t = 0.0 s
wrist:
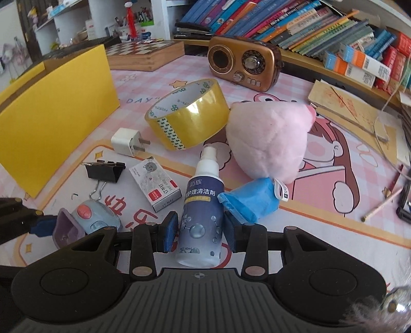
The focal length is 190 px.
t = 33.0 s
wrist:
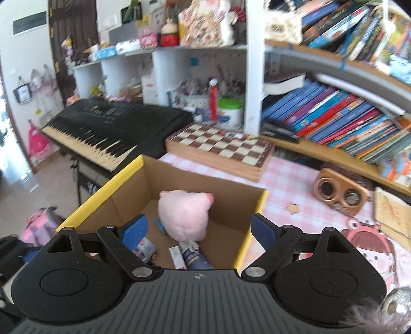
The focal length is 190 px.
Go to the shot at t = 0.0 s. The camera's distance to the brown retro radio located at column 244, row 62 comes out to 28.6 cm.
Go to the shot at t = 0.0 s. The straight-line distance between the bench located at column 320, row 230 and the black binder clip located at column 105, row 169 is 22.9 cm.
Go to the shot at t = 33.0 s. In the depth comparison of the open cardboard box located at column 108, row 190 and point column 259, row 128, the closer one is the open cardboard box located at column 108, row 190.
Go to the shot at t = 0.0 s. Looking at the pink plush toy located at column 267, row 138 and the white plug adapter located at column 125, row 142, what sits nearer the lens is the pink plush toy.
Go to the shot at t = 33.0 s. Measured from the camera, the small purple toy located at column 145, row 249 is 27.9 cm away.
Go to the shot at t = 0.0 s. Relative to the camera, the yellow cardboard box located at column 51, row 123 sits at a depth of 18.5 cm.
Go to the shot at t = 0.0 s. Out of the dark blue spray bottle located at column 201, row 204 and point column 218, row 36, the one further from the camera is point column 218, row 36.
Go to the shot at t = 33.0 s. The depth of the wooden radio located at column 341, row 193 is 33.0 cm.
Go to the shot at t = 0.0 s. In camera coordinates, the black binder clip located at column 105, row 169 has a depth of 19.0 cm.
